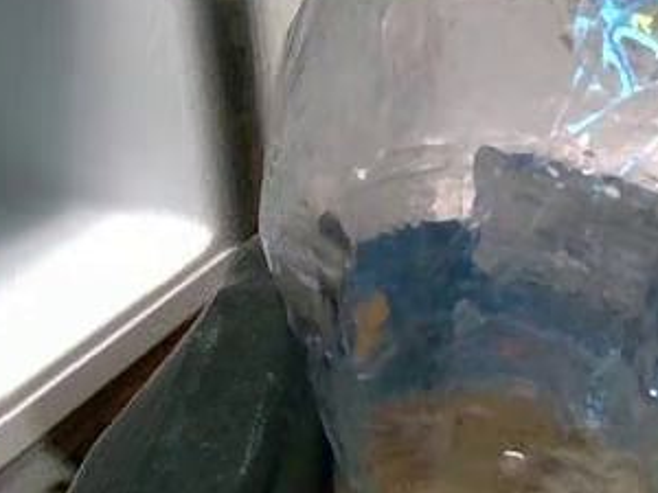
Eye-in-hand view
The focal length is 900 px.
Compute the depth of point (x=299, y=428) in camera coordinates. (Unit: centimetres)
Roughly 6.8 centimetres
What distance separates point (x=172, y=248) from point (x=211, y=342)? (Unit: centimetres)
Roughly 47.3 centimetres
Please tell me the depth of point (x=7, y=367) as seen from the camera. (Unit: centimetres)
Roughly 46.5 centimetres
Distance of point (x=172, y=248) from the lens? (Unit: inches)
Roughly 21.2 inches
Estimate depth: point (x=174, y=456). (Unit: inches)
Roughly 2.5 inches
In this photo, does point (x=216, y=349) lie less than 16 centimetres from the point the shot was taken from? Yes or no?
Yes
